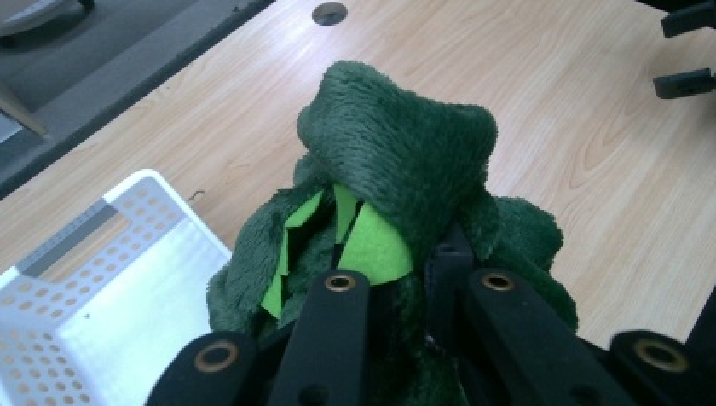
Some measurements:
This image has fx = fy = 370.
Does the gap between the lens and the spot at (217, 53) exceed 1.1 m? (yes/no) No
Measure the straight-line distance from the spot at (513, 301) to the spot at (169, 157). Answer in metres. 0.433 m
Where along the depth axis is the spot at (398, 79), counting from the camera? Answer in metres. 0.439 m
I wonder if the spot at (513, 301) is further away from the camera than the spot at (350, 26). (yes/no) No
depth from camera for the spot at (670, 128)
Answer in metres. 0.377 m
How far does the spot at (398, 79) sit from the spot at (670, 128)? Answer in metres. 0.291 m
